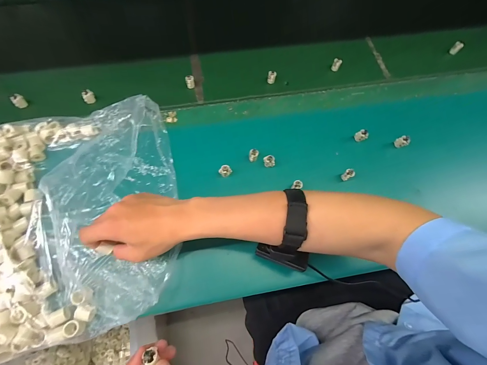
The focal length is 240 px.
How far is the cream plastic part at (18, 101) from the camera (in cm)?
44.3
